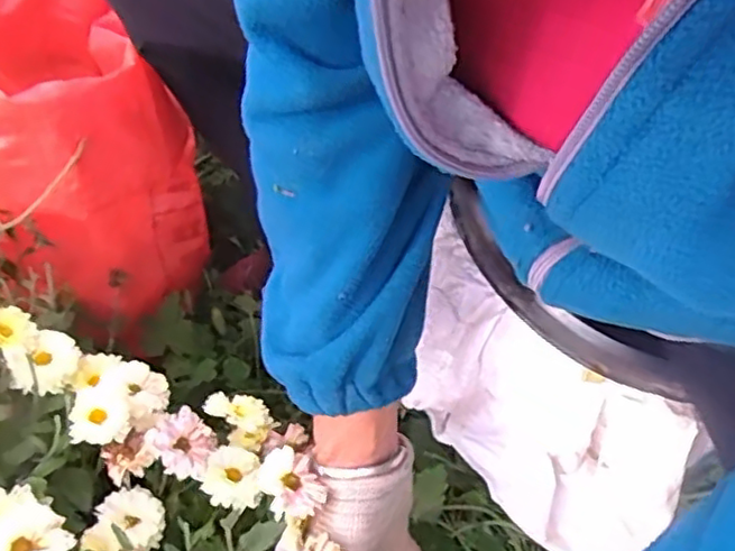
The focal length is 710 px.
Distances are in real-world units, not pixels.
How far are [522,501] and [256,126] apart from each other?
0.319 m

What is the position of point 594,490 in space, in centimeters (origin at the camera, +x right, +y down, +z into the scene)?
(14.4, 13.8, 46.3)

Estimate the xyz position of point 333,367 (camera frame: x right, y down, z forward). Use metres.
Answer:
(-0.018, 0.049, 0.375)

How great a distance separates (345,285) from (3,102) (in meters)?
0.271

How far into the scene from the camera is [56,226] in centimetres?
58.3

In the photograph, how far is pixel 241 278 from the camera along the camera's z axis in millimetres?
885

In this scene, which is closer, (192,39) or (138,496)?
(138,496)

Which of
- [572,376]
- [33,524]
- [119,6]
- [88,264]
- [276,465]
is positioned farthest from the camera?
[88,264]

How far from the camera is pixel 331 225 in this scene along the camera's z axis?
1.143 ft

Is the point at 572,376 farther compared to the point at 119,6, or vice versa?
the point at 119,6

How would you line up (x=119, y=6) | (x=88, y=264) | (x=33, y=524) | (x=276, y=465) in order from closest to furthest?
(x=33, y=524), (x=276, y=465), (x=119, y=6), (x=88, y=264)

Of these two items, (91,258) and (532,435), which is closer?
(532,435)

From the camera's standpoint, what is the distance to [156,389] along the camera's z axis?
1.427 ft

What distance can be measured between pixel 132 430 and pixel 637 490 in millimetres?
307

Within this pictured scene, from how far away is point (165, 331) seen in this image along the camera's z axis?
0.684 metres

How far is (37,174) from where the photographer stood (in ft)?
1.585

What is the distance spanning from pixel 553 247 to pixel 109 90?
0.341 metres

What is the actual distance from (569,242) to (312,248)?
125 mm

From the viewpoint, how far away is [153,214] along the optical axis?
0.671 metres

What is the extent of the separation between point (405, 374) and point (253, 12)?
206 mm

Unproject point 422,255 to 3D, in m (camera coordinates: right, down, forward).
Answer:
(0.028, -0.010, 0.372)

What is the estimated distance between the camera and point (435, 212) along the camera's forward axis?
0.368 meters

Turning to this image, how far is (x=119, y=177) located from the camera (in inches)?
20.82
